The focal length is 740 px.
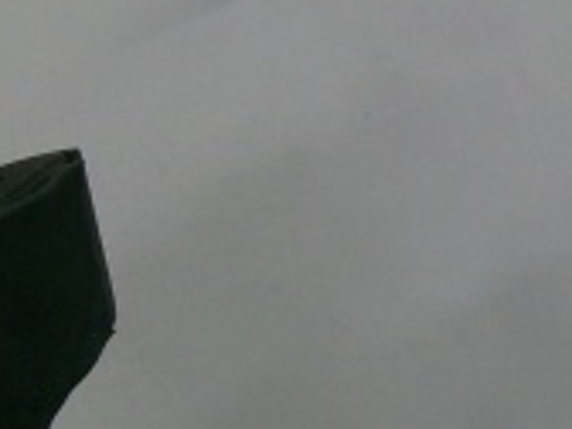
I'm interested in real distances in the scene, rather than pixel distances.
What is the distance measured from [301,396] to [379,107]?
3.62 inches

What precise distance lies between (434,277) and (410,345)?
0.067 ft

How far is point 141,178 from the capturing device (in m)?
0.222

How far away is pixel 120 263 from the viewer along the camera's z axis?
20.7 centimetres

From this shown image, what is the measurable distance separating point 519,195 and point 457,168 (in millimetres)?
19

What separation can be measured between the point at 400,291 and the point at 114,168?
0.091m

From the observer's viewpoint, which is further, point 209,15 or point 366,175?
point 209,15

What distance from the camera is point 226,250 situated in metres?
0.205

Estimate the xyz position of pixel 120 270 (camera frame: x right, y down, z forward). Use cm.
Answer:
(-4.2, 1.5, 20.6)

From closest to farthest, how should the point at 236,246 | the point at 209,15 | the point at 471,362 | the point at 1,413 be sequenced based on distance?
the point at 1,413 → the point at 471,362 → the point at 236,246 → the point at 209,15

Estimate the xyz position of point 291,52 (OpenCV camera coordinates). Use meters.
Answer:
(0.003, -0.051, 0.241)

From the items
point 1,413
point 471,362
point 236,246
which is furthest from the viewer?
point 236,246

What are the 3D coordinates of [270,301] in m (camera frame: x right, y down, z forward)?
(-0.003, 0.023, 0.195)

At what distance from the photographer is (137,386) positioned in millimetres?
188

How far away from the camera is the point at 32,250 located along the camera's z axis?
8.1cm

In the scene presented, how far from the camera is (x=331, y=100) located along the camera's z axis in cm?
22.8

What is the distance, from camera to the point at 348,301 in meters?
0.191

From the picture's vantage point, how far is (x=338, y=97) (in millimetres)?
229

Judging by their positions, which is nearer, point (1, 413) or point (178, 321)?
point (1, 413)

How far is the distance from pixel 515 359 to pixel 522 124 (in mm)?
75

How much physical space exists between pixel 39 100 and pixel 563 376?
0.173m

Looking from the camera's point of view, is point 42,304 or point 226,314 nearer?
point 42,304

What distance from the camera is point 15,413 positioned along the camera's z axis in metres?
0.078
